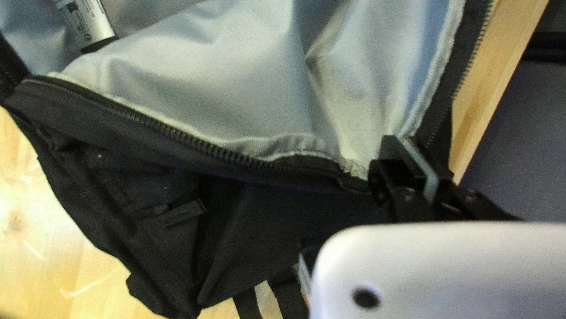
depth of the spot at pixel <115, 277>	0.299m
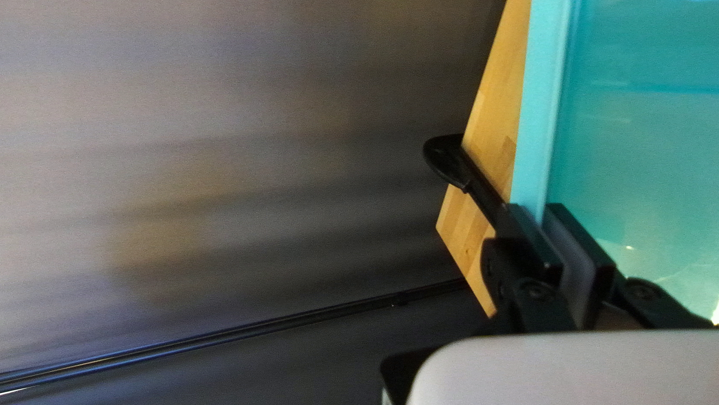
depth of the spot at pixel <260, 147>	0.658m
